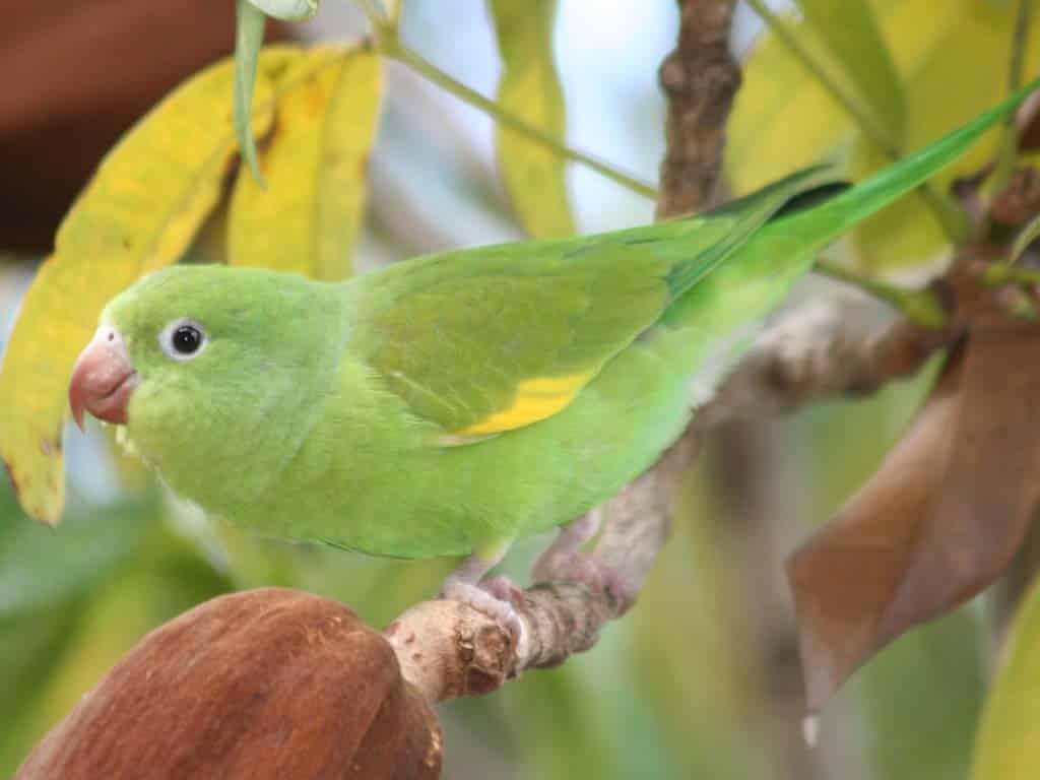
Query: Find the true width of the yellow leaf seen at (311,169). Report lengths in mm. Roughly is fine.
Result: Approximately 25 mm.
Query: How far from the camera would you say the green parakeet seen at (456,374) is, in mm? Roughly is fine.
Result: Approximately 425 mm.
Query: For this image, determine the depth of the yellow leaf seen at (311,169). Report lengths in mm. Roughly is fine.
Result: Approximately 456 mm.
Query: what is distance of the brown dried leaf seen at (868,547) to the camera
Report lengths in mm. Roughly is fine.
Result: Approximately 413 mm.
